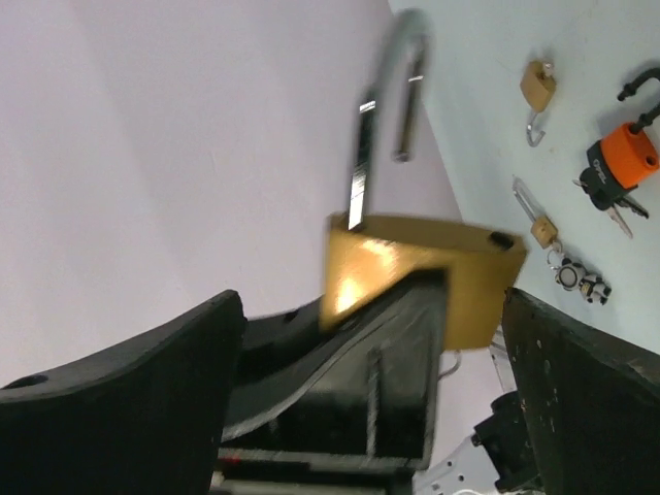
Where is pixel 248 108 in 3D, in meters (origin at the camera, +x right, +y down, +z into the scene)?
(-0.127, -0.218, 0.714)

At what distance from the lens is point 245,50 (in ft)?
2.339

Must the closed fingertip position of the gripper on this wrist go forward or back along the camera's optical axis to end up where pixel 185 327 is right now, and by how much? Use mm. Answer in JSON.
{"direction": "back", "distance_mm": 39}

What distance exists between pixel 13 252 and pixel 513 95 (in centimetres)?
70.3

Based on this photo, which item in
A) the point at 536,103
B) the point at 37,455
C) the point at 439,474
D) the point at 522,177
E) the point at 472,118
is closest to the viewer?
the point at 37,455

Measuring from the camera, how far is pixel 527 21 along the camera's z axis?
38.3 cm

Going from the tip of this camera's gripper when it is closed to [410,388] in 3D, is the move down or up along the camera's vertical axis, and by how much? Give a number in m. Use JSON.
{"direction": "down", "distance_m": 0.035}

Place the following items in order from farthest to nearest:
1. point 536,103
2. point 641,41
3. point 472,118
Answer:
point 472,118
point 536,103
point 641,41

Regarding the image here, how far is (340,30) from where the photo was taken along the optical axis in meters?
0.728

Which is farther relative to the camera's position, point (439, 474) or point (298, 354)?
point (439, 474)

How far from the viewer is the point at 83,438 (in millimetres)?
71

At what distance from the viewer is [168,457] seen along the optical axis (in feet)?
0.321

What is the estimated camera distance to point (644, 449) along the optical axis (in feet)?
0.219

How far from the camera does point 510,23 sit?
405 millimetres

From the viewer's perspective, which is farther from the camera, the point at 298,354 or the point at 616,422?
the point at 298,354

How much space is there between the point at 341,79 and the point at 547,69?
0.416 meters

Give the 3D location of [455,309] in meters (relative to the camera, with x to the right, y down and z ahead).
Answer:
(0.043, 0.021, 0.147)

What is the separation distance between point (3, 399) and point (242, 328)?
0.090 meters

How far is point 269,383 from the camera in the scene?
17.7 cm

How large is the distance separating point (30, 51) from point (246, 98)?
30.6cm

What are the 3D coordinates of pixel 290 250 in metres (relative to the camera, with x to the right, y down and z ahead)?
(-0.062, 0.004, 0.721)

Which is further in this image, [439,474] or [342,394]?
[439,474]

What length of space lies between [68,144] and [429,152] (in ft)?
1.812

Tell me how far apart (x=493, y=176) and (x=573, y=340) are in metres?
0.485

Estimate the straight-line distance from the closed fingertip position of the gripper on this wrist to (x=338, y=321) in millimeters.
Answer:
20

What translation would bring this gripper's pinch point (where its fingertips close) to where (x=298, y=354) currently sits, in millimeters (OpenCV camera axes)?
(-27, 25, 33)

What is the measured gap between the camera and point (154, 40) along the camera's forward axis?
2.291ft
